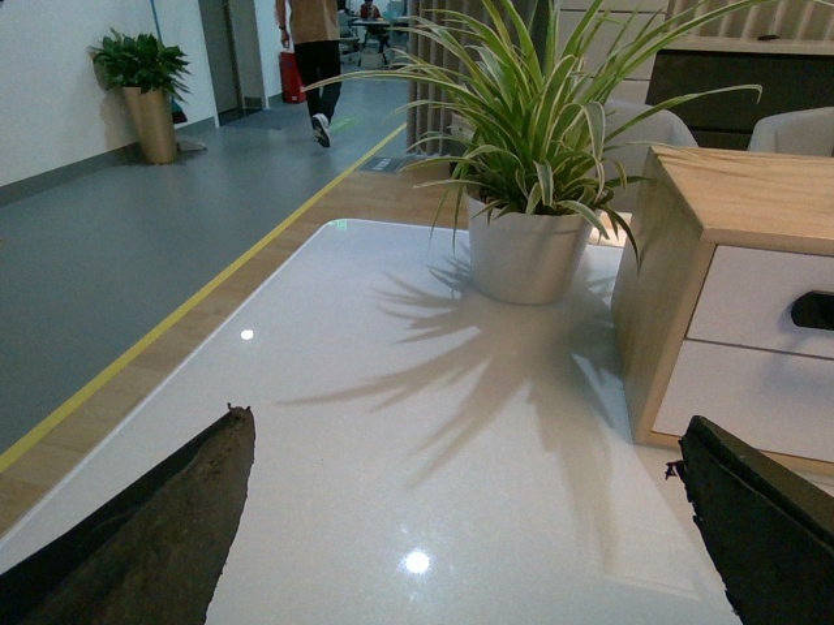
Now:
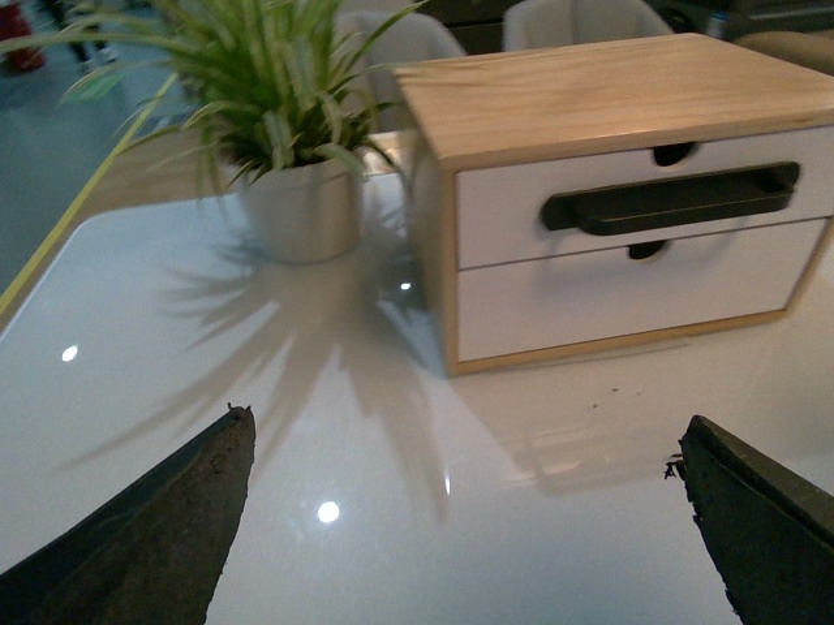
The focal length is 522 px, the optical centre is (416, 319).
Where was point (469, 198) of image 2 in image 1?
[721, 272]
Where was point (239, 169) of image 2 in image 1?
[485, 205]
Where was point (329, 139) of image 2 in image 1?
[572, 197]
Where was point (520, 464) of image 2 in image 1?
[699, 549]
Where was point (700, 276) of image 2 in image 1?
out of view
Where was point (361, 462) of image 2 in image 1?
[535, 489]
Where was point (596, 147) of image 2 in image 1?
out of view
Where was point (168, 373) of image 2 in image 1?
[376, 358]
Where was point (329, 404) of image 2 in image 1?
[512, 428]
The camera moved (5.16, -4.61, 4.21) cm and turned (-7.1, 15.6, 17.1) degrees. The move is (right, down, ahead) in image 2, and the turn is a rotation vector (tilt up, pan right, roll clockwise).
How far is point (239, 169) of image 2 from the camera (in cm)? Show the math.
Match in image 1: (485, 205)
Lens distortion: small
Without the rotation = (485, 205) rotated by (7.1, -15.6, -17.1) degrees = (295, 139)
Parallax in x = 295 - 239 = 56 px
Pixels from centre = 295 - 416 = -121 px
Depth = (focal length · move right - pixels from centre · move ahead) / parallax = (522 · 5.16 - (-121) · 4.21) / 56 = (2693.52 - (-509.41)) / 56 = 3202.93 / 56 = 57.2 cm
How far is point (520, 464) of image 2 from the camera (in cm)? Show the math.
Match in image 1: (699, 549)
Lens distortion: small
Without the rotation = (699, 549) rotated by (7.1, -15.6, -17.1) degrees = (567, 396)
Parallax in y = 396 - 464 = -68 px
Pixels from centre = 396 - 319 = 77 px
Depth = (focal length · move down - pixels from centre · move ahead) / parallax = (522 · (-4.61) - 77 · 4.21) / (-68) = (-2406.42 - 324.17) / (-68) = -2730.59 / (-68) = 40.2 cm
